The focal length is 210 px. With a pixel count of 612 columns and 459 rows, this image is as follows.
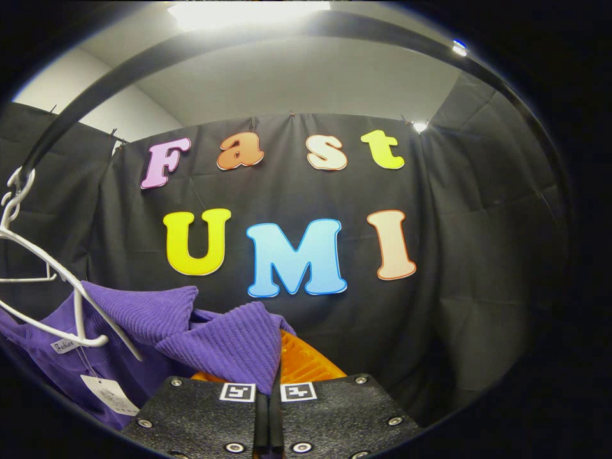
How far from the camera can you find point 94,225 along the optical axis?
2.154ft

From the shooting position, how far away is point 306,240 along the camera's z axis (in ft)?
2.421

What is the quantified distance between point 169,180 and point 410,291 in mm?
1186

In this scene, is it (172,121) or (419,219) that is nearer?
(419,219)

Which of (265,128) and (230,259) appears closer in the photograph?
(230,259)

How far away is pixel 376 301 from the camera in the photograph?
665mm

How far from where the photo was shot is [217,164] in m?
0.846

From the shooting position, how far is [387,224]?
73.7 cm

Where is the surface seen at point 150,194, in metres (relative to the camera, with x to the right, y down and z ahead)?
(-0.742, -0.202, 0.762)

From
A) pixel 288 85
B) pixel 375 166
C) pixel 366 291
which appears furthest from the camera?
pixel 288 85

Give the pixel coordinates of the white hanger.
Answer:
(31, 274)

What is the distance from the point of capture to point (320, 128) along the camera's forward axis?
93.1 cm

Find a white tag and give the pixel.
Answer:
[110,393]

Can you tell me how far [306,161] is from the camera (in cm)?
85.5

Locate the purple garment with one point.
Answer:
(216, 337)

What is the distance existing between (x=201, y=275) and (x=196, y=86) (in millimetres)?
2460

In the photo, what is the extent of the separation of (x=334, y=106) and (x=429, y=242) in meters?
2.389

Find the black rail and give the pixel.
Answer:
[229,36]

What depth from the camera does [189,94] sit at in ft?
5.483

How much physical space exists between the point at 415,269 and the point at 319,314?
40.2 centimetres

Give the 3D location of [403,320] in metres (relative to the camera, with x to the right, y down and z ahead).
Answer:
(0.397, 0.386, 0.650)
